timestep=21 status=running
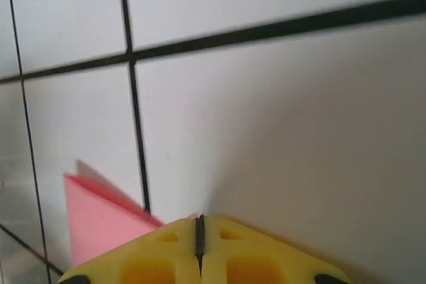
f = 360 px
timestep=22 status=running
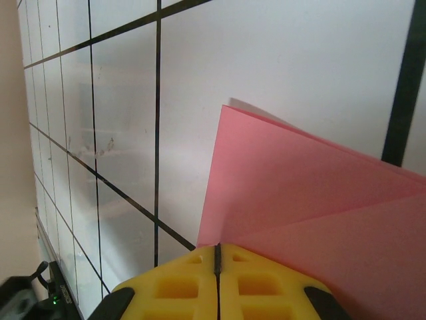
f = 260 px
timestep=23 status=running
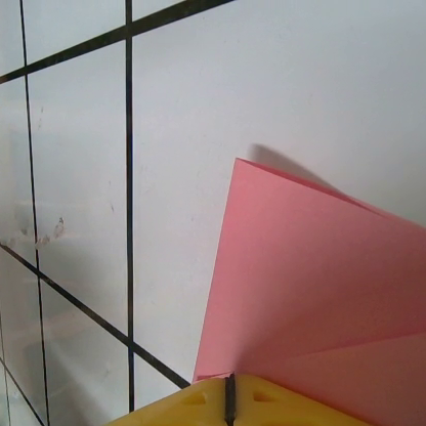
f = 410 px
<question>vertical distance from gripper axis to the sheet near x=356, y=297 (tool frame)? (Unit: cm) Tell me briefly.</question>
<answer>Approximately 3.5cm up.</answer>
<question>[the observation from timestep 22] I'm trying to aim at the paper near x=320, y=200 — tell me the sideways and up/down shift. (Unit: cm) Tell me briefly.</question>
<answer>2.5cm right and 3.4cm up.</answer>
